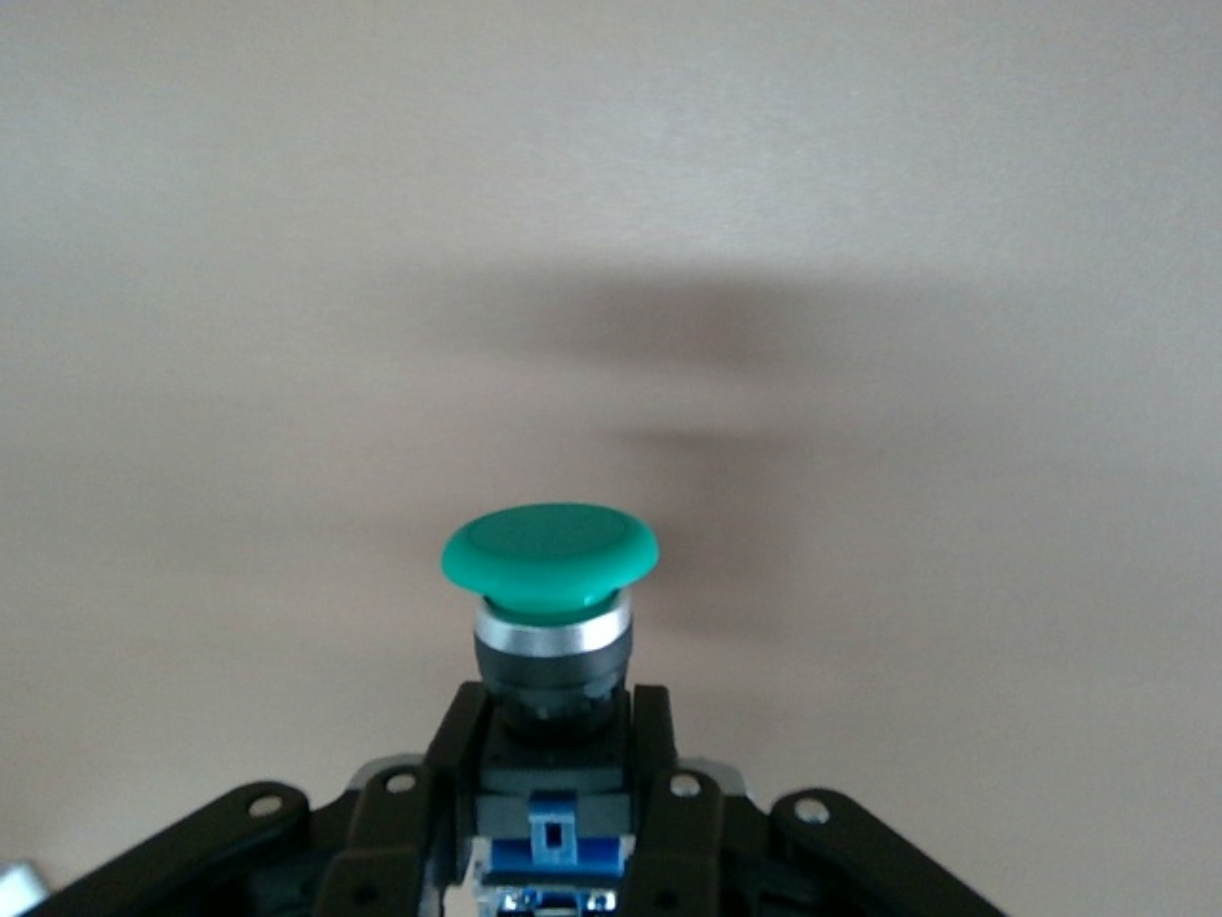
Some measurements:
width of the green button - 37mm
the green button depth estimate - 125mm
